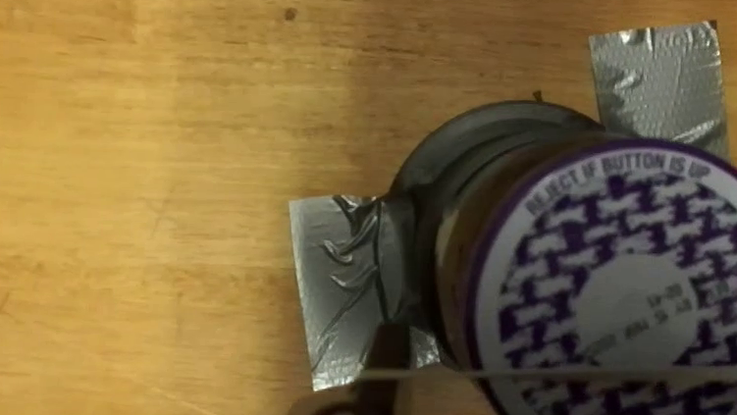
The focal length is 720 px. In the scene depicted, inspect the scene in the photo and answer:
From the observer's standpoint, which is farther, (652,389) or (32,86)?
(32,86)

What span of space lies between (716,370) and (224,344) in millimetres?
187

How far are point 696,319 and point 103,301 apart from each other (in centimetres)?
21.3

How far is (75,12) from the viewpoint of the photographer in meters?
0.268

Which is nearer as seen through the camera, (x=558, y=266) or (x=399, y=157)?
(x=558, y=266)

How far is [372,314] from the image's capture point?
10.54 inches

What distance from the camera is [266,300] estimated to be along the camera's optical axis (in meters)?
0.270

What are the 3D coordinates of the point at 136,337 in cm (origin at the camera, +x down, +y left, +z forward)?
(4.7, 8.3, 27.3)

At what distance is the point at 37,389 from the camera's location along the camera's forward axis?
0.275m

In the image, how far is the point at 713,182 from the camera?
126 mm

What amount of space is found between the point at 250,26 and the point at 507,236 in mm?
167

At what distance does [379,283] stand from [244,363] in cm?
5.8

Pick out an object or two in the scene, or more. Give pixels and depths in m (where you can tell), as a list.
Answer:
- lid [636, 303]: 0.128 m
- elastic band [623, 364]

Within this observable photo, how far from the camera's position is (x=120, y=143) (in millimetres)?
269

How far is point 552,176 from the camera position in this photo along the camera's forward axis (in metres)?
0.127

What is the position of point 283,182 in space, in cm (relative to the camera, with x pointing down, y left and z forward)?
(-0.9, 3.0, 26.8)

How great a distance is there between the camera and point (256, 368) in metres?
0.271
